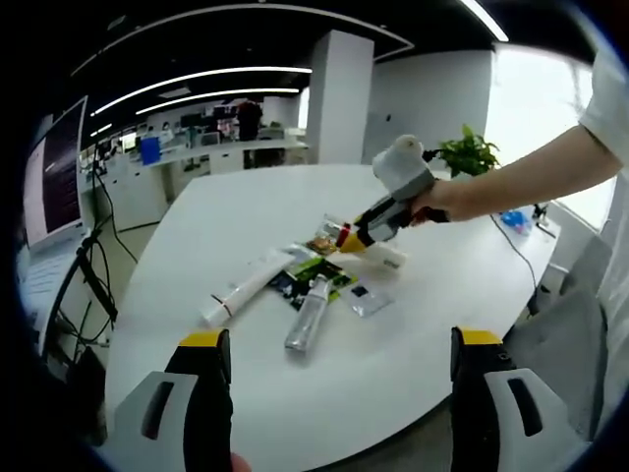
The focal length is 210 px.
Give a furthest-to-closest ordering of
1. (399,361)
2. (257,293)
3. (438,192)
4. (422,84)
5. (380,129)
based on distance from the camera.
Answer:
(380,129) → (422,84) → (257,293) → (438,192) → (399,361)

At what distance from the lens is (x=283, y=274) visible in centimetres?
33.7

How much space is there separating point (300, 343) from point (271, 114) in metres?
6.48

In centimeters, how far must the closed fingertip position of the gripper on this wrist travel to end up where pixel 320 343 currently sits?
13.6

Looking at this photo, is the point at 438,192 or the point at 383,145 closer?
the point at 438,192

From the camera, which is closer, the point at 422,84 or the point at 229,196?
the point at 229,196

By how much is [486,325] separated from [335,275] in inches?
10.90

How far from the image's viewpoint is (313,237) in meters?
0.45

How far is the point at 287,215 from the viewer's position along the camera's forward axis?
21.20 inches

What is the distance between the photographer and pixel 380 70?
8.701 feet

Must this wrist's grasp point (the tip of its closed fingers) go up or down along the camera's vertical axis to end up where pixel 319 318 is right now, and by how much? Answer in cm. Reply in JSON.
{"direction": "down", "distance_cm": 4.3}

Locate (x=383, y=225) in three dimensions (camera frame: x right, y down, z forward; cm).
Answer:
(6.7, -2.2, 27.5)

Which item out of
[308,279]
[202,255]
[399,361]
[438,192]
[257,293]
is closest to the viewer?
[399,361]

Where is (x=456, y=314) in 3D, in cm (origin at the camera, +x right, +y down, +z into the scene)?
(19.9, 11.7, 28.2)

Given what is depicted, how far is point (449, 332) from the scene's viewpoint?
25.2 cm

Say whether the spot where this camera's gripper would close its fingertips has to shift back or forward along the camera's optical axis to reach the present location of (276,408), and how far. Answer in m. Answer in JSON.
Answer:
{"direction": "forward", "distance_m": 0.033}

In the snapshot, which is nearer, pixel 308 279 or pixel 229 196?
pixel 308 279

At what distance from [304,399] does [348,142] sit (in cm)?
304.3

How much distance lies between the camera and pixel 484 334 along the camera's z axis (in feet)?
0.26

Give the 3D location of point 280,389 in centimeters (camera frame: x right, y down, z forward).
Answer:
(-5.8, 15.8, 17.8)

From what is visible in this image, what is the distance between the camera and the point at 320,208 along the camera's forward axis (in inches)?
23.23

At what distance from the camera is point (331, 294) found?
0.31 m

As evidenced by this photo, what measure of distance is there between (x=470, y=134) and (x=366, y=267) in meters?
1.02

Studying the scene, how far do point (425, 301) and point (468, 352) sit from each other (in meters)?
0.26

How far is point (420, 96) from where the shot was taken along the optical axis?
2257 millimetres

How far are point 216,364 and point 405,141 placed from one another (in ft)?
0.89

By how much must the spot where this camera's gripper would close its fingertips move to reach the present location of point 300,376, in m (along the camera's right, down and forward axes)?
(-0.035, 0.099, 0.072)
